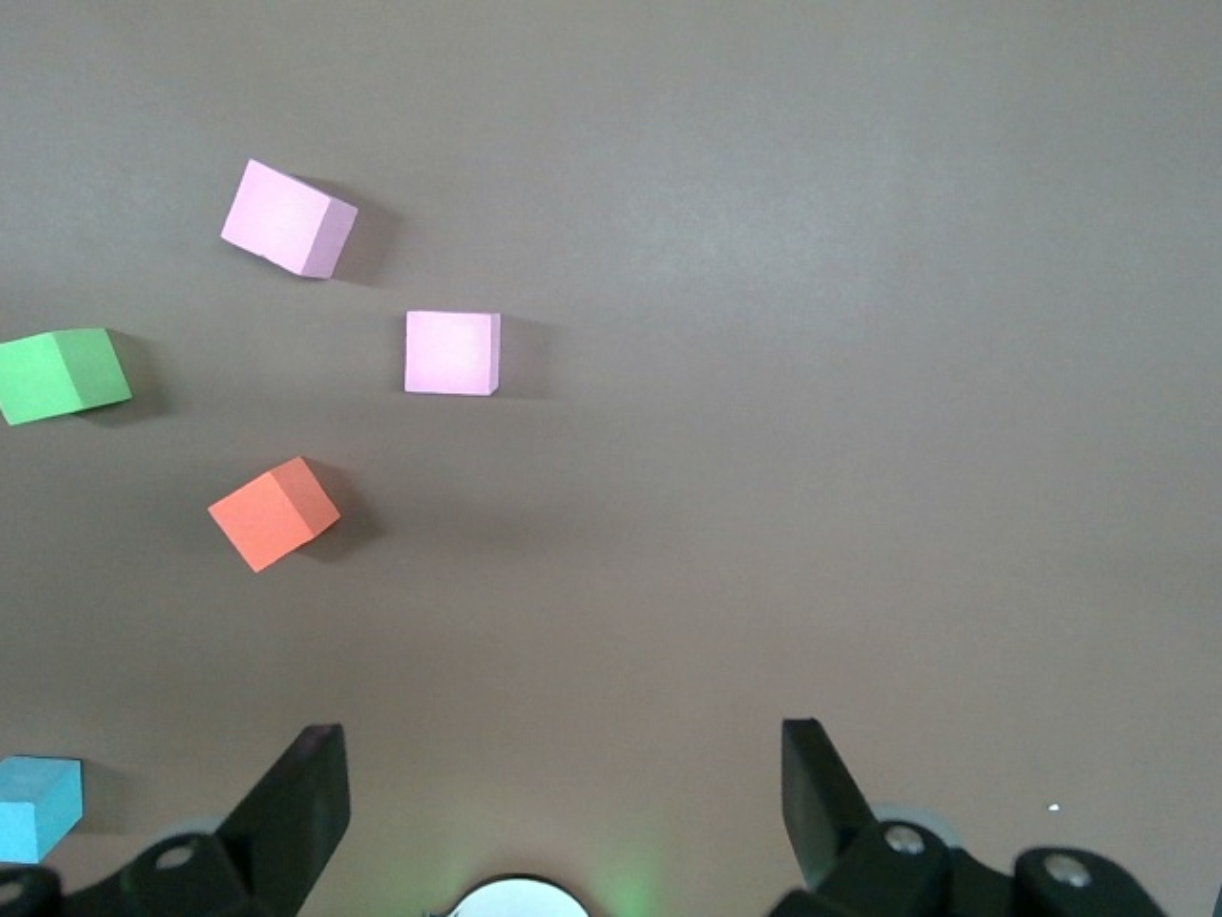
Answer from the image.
> Judging by the image, how wide do you think the orange block located at (281, 511) is? Report lengths in centimeters. Just the number.
7.6
> Give an estimate of the distance between the pink block located at (291, 224) and the orange block located at (281, 511). Report lengths in centimeters. Just the number.
21.3
> What's the camera's distance to the orange block located at (281, 511)? Report lengths in centimeters. Just the number.
56.6
